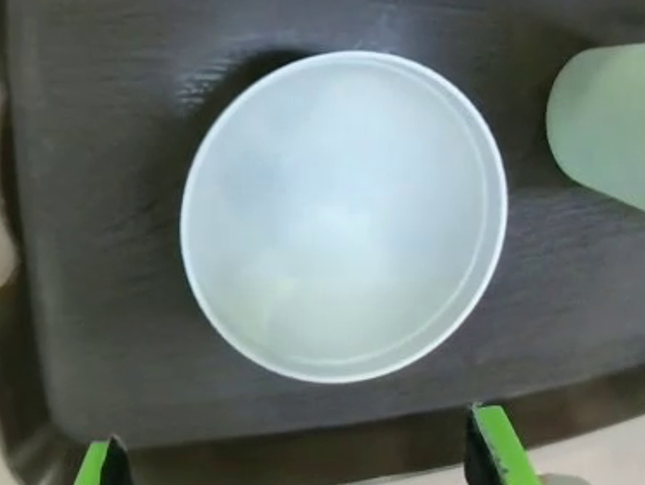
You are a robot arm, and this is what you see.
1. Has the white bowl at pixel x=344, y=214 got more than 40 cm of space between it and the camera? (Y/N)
N
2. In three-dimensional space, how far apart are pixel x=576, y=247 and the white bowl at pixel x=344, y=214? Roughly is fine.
about 15 cm
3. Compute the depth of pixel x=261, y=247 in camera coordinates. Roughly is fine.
about 25 cm
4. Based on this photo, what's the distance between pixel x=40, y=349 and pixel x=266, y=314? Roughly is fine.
about 10 cm
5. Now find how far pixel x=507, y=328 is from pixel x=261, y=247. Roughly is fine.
about 15 cm
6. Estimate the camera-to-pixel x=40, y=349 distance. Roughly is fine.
about 24 cm
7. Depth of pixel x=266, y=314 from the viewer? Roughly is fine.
about 26 cm
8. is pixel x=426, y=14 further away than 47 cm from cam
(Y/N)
N
